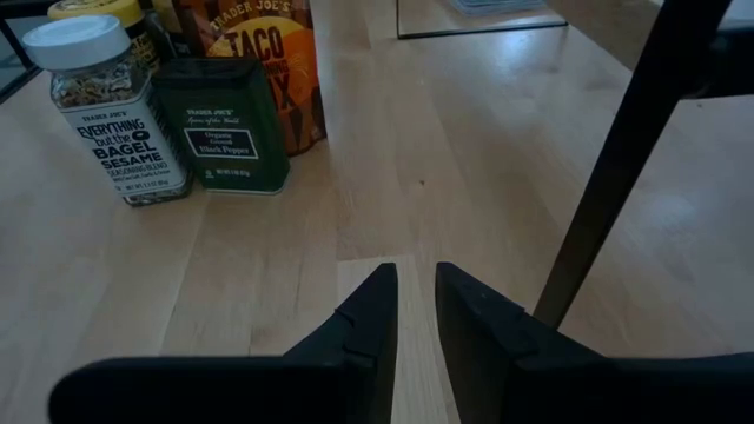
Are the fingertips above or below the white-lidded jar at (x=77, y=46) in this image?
Below.
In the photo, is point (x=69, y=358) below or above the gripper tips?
Below.
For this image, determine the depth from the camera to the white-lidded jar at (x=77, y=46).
18.6 cm.
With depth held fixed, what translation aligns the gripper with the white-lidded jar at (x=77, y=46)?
16.0 cm to the left, 6.7 cm up.
